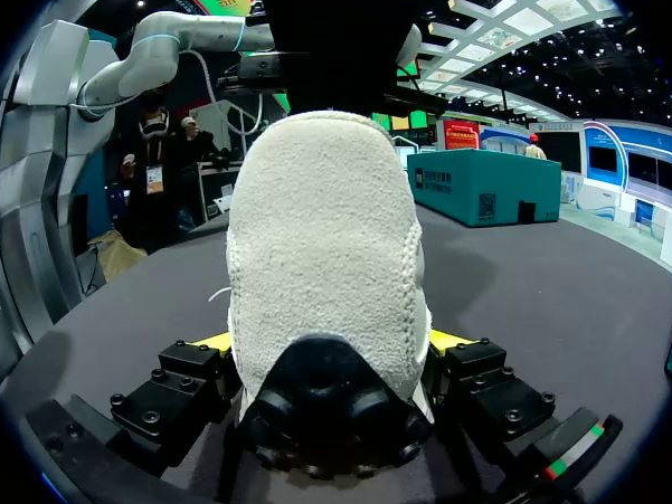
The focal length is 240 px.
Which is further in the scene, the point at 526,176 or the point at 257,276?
the point at 526,176

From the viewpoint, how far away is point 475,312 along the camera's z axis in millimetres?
161

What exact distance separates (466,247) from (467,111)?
8176 mm

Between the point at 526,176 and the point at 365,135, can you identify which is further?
the point at 526,176

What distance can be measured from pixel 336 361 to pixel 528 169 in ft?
1.67

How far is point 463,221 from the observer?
0.40 meters

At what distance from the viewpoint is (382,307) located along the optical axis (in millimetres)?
67

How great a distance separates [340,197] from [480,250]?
0.923 feet

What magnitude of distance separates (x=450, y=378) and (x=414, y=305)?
0.03 meters

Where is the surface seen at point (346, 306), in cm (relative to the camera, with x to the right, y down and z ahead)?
(0.3, 1.5, 6.5)

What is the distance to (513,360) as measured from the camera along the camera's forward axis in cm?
10.6

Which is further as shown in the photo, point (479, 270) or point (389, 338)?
point (479, 270)

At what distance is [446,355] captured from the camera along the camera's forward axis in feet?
0.25

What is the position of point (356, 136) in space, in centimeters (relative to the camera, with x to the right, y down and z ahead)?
(0.7, -3.8, 7.2)

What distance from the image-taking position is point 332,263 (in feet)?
0.22

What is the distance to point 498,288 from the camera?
18.5cm

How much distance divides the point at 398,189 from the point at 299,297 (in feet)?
0.15

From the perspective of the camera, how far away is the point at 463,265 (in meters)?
0.24

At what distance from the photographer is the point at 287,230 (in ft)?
0.23

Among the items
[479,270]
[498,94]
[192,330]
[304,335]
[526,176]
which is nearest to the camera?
[304,335]

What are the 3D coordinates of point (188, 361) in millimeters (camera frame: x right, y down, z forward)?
(-50, 38, 63)

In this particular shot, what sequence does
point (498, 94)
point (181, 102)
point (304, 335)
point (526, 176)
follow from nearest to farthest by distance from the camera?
point (304, 335), point (526, 176), point (181, 102), point (498, 94)

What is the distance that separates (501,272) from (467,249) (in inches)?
2.94
